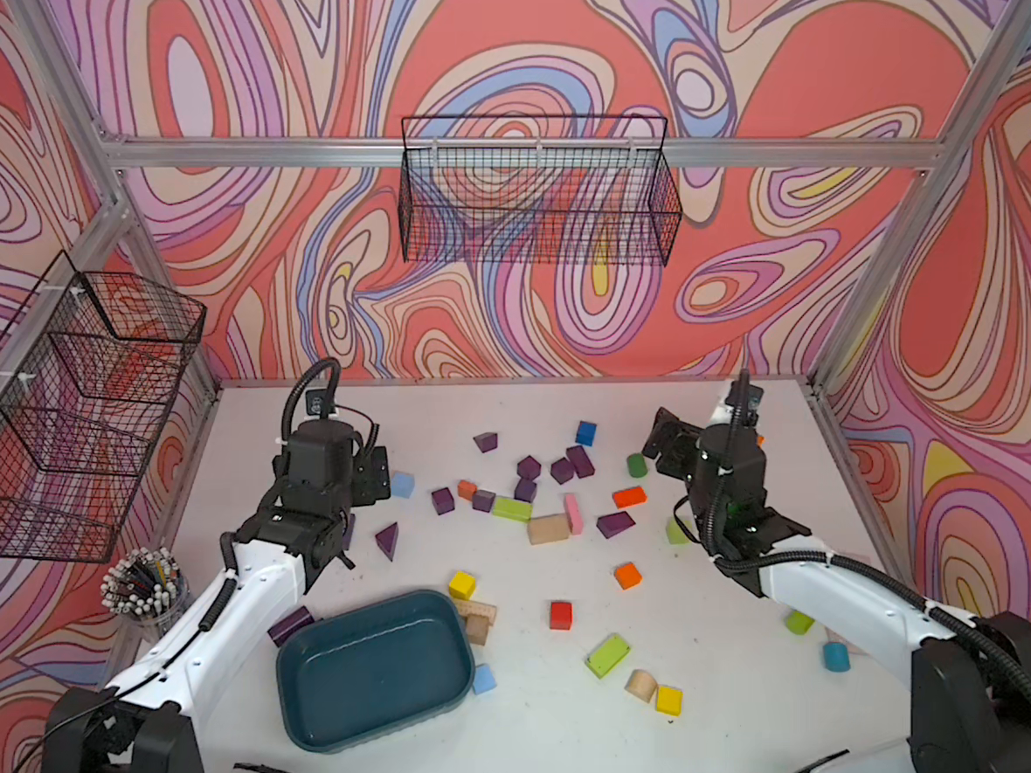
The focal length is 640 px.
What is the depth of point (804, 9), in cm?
79.7
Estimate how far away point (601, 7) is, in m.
0.81
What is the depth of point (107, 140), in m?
0.88
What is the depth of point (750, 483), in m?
0.66
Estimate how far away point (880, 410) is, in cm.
109.0
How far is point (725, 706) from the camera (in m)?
0.86
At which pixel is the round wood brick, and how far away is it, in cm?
(641, 683), 86.1 cm
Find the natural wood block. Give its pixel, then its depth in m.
(544, 529), 1.017 m
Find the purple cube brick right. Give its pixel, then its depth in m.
(582, 464), 1.096 m
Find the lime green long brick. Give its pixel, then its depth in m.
(520, 511), 1.039 m
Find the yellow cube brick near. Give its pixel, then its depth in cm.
(669, 701), 85.3 cm
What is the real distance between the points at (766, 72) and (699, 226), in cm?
22.9
